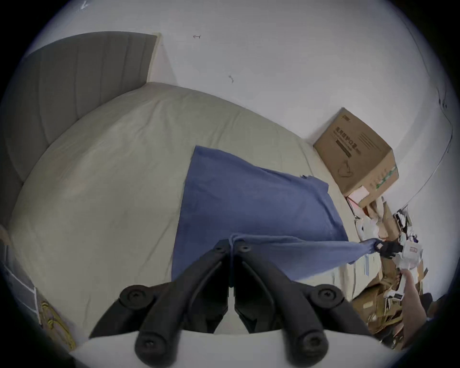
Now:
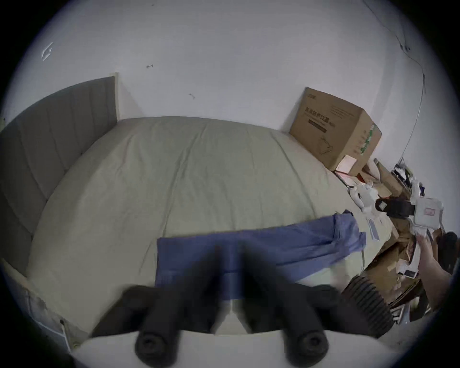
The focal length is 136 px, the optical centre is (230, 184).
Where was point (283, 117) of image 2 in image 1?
[312, 129]
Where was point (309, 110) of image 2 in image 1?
[340, 130]
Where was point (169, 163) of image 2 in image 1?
[198, 140]
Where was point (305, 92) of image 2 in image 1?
[340, 111]
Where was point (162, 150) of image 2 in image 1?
[192, 123]
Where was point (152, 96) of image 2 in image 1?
[190, 67]
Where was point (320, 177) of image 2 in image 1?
[335, 199]
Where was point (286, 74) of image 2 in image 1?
[329, 89]
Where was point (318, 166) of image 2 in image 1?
[334, 188]
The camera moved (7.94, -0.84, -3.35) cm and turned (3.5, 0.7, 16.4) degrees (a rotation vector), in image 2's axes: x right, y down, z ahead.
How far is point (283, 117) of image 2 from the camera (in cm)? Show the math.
Match in image 1: (312, 129)
Lens distortion: too large to triangulate
Depth by eye ~ 108.4 cm
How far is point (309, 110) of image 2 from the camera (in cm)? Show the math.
Match in image 1: (340, 130)
Lens distortion: too large to triangulate
Depth by eye ~ 91.0 cm
